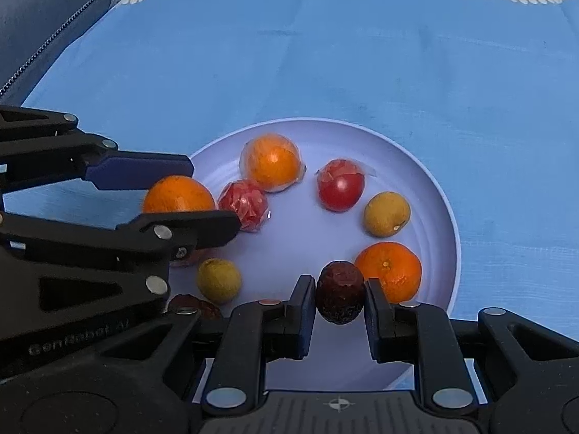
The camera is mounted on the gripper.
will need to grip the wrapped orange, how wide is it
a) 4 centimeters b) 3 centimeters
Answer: a)
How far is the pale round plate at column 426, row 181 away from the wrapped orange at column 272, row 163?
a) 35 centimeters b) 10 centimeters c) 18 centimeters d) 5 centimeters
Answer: b)
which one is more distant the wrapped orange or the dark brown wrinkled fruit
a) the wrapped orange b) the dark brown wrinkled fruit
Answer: a)
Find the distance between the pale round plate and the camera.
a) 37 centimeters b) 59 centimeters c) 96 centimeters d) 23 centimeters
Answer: d)
